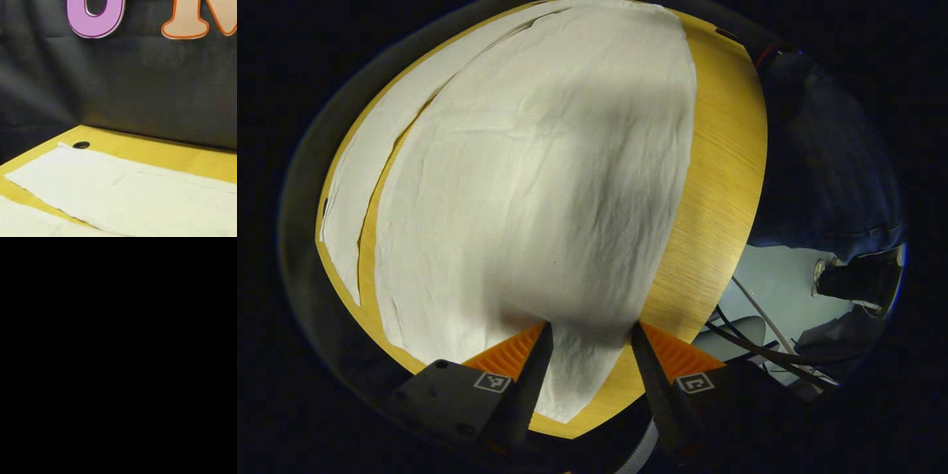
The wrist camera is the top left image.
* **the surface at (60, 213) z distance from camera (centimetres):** 45.4
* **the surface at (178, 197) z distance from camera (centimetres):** 45.6
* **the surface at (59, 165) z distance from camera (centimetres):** 63.3
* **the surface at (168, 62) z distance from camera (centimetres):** 60.1
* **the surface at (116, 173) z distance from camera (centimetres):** 56.9
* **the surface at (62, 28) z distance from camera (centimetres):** 73.2
